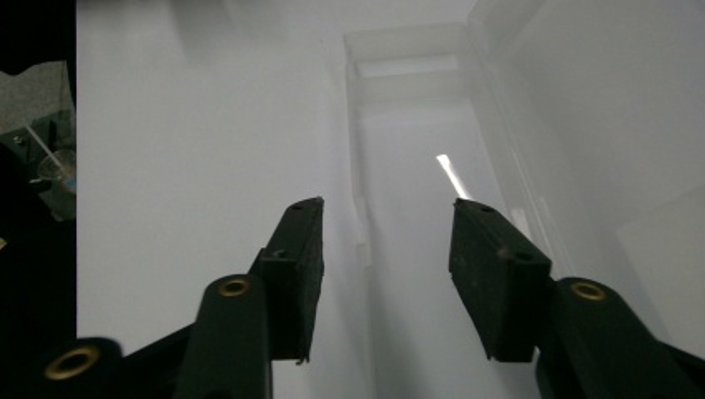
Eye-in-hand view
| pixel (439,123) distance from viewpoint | 19.7 centimeters |
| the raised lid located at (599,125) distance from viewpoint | 18.9 centimeters |
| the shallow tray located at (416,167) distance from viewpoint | 18.3 centimeters |
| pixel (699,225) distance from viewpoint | 15.5 centimeters |
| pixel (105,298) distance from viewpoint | 15.6 centimeters |
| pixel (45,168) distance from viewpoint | 104.6 centimeters |
